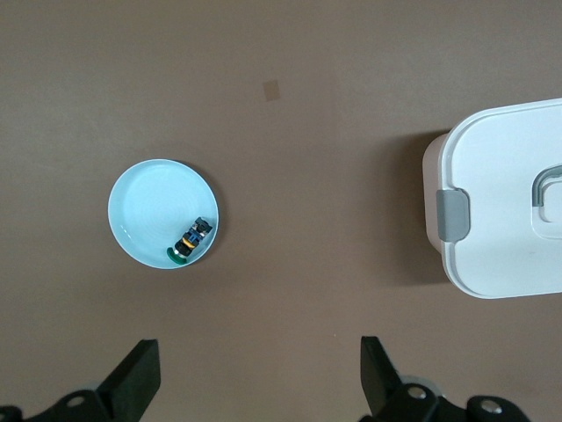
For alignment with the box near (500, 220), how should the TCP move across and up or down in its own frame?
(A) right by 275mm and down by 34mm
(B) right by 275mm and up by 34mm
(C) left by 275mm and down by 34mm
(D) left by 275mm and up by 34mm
B
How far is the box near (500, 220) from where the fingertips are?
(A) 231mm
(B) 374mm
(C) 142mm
B
